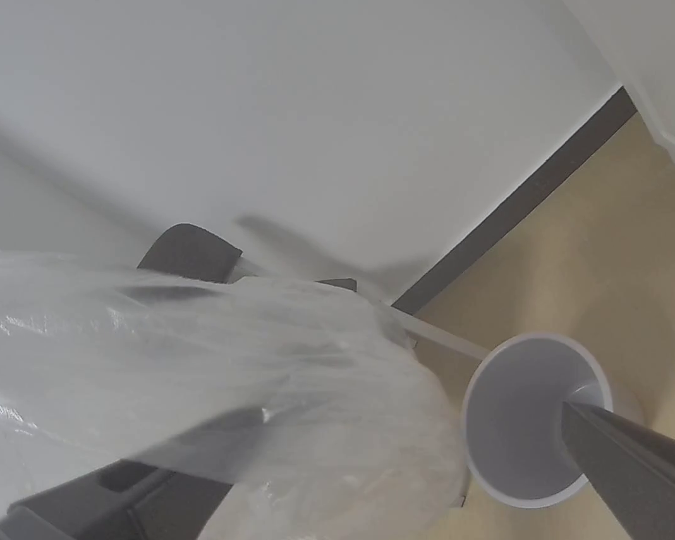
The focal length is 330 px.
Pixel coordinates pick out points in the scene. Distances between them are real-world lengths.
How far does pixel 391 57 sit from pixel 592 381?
2.399ft

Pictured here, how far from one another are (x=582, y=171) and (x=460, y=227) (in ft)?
1.19

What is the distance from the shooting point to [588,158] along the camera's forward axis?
25.40 inches

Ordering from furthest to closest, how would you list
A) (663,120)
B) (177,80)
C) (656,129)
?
(177,80), (656,129), (663,120)

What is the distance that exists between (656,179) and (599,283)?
0.873ft

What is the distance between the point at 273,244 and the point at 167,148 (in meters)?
0.38

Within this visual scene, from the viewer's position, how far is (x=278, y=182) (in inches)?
31.72

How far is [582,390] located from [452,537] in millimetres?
448

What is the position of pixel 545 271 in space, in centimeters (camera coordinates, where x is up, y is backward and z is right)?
(-1.0, -66.7, 48.6)

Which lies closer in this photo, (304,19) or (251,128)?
(304,19)

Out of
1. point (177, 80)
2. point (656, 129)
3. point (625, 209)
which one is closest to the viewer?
point (656, 129)

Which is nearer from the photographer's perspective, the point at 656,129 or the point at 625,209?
the point at 656,129

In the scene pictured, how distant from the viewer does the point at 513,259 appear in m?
0.78

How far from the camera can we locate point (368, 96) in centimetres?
64.2

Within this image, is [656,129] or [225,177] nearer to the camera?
[656,129]

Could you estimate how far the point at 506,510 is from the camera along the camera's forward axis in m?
0.51

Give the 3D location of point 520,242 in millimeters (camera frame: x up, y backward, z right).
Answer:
(69, -779, 486)

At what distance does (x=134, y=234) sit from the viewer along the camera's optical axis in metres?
0.95

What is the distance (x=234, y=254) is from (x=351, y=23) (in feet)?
1.91

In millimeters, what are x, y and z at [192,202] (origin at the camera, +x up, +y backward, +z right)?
(177, -869, -401)

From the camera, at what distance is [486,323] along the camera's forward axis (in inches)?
30.70

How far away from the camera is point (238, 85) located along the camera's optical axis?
0.65m

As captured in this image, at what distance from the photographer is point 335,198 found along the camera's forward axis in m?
0.82
